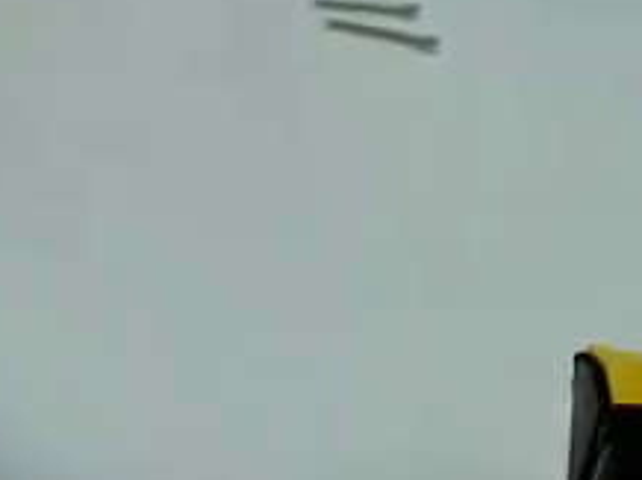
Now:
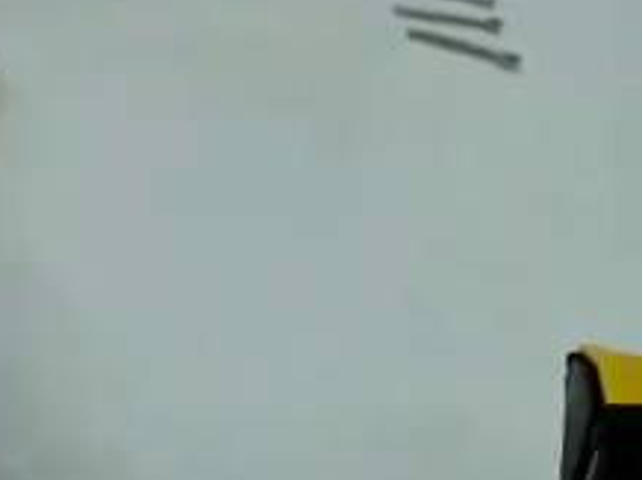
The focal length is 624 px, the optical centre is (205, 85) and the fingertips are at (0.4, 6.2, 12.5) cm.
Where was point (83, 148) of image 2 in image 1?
[27, 151]
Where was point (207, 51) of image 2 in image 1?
[139, 54]
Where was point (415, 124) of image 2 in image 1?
[341, 113]
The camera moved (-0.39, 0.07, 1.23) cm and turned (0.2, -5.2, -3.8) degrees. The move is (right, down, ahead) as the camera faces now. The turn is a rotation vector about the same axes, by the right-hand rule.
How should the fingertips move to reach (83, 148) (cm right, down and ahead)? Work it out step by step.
Match in image 1: (27, 151)
Lens distortion: small
Without the rotation = (27, 151) rotated by (-0.2, 5.2, 3.8) degrees = (83, 142)
Disparity in y = 142 - 148 = -6 px, too small to triangulate
Estimated depth ≈ 25.3 cm
Right of the camera = (x - centre x) * depth / focal length = (83 - 205) * 25.3 / 624 = -4.9 cm
Down from the camera = (y - centre y) * depth / focal length = (148 - 85) * 25.3 / 624 = 2.6 cm
Offset = (right, down, depth) - fingertips = (-4.9, 2.6, 25.3) - (0.4, 6.2, 12.5) = (-5.3, -3.6, 12.8) cm
Between the fingers? no
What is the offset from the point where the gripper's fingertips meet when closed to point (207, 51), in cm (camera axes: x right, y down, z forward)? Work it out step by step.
Match in image 1: (139, 54)
Lens distortion: small
Without the rotation = (139, 54) rotated by (-0.2, 5.2, 3.8) degrees = (198, 54)
Disparity in x = 198 - 207 = -9 px, too small to triangulate
Estimated depth ≈ 28.5 cm
Right of the camera = (x - centre x) * depth / focal length = (207 - 205) * 28.5 / 624 = 0.1 cm
Down from the camera = (y - centre y) * depth / focal length = (51 - 85) * 28.5 / 624 = -1.6 cm
Offset = (right, down, depth) - fingertips = (0.1, -1.6, 28.5) - (0.4, 6.2, 12.5) = (-0.3, -7.8, 16.0) cm
Between the fingers? no
